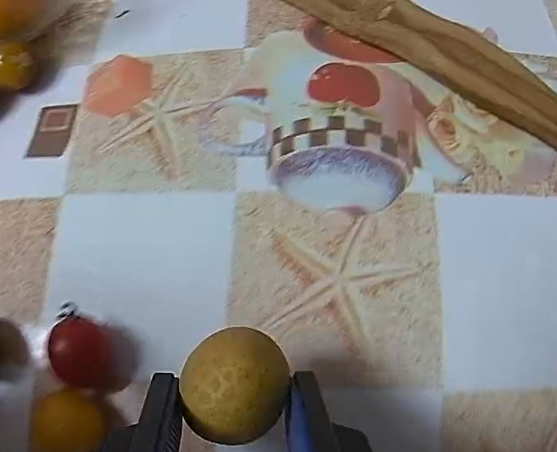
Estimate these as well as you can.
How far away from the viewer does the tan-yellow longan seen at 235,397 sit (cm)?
10 centimetres
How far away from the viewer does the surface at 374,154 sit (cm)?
17 centimetres
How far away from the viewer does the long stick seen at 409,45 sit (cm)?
18 centimetres
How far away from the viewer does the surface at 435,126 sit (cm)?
17 centimetres
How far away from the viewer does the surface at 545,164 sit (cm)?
16 centimetres
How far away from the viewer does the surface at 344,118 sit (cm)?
18 centimetres
